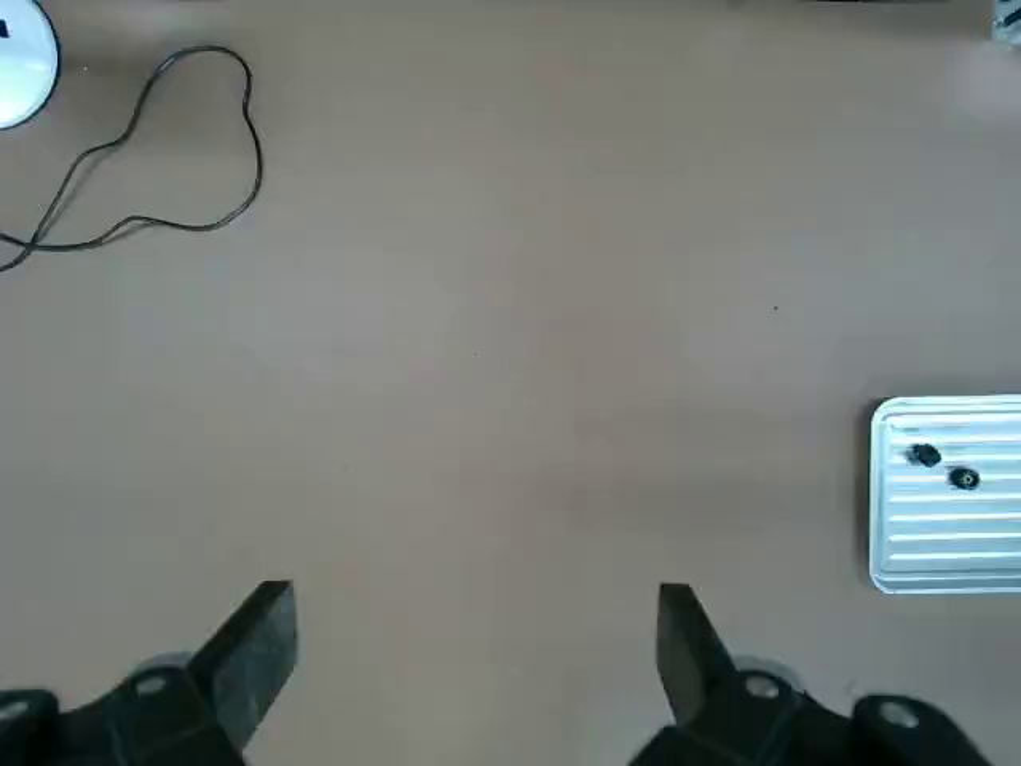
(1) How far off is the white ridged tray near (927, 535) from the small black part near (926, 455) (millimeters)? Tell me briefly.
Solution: About 84 mm apart.
